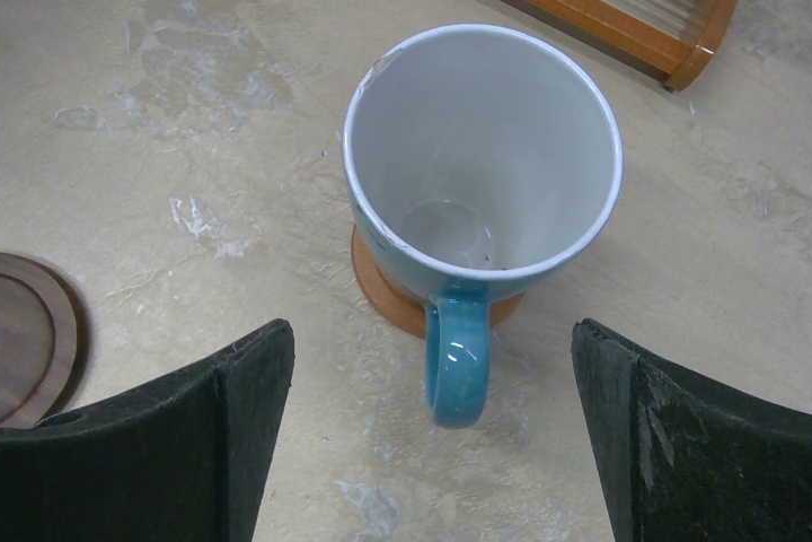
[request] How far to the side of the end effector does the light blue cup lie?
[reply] 0.8 inches to the right.
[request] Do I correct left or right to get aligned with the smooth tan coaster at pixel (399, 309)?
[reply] Left.
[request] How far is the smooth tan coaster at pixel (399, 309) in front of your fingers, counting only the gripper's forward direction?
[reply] 2.0 inches.
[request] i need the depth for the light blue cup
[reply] 7.5 inches.
